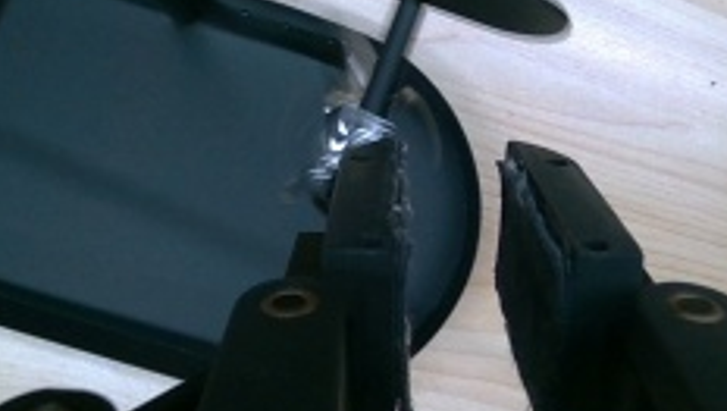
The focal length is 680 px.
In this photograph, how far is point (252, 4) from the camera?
11.40 inches

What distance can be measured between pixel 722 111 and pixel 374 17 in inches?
6.49

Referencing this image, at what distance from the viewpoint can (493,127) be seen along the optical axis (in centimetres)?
30.4

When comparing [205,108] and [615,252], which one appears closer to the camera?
[615,252]

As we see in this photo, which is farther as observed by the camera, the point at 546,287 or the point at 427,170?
the point at 427,170

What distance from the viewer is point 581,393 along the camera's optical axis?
0.261 feet

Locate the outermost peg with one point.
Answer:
(393, 54)

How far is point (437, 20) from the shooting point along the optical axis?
0.303 meters

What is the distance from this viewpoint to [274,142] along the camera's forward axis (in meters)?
0.302

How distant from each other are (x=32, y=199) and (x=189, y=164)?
0.069 m

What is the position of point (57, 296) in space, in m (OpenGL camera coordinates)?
(-0.132, -0.039, -0.305)

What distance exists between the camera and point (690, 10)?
30.1 cm

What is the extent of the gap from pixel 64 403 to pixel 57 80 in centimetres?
27.1

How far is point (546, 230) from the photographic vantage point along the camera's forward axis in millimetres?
83

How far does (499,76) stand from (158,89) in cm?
15.1

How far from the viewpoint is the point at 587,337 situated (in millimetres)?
77

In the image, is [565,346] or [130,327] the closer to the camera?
[565,346]

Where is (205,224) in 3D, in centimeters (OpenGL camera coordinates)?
(-6.9, -0.8, -30.3)
